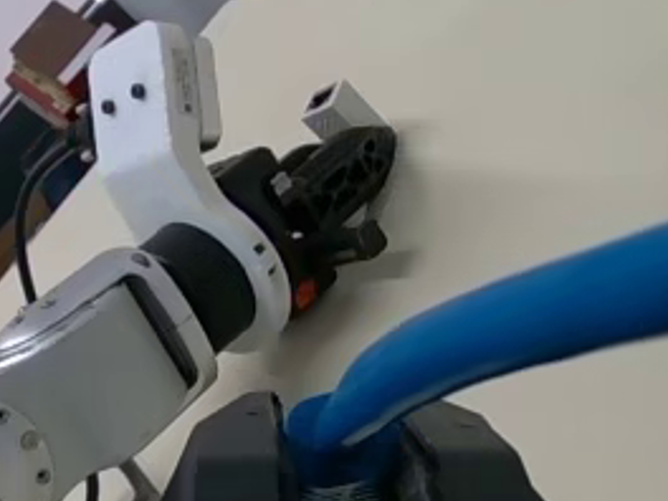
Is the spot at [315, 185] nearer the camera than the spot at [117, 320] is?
no
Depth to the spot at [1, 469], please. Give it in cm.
27.4 cm
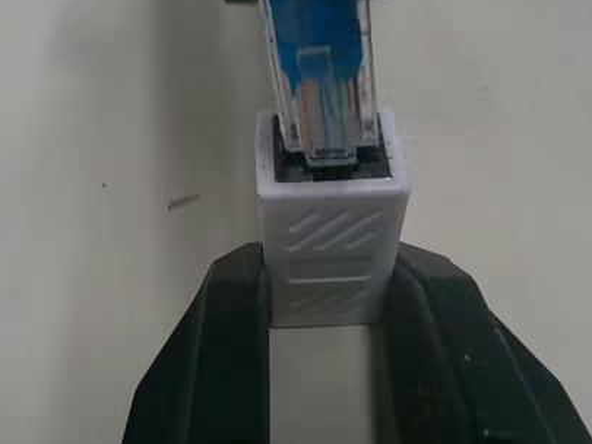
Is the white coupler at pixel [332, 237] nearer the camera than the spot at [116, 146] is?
yes
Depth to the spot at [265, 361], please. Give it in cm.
6.7 cm
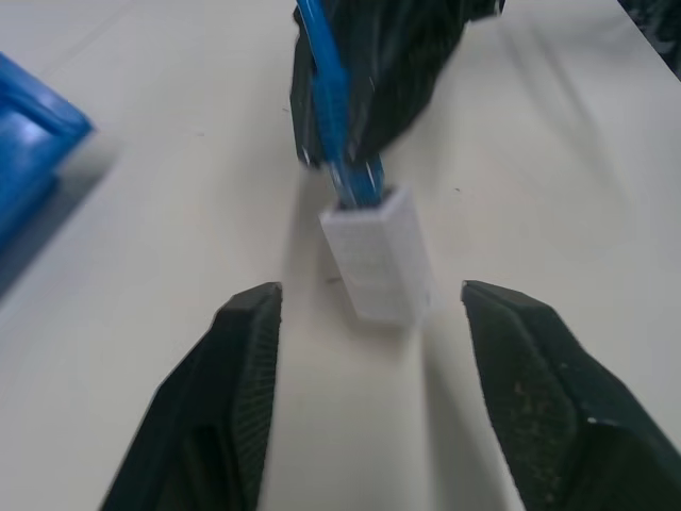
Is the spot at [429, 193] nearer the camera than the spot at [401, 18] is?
no
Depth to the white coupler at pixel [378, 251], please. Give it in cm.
11.1 cm
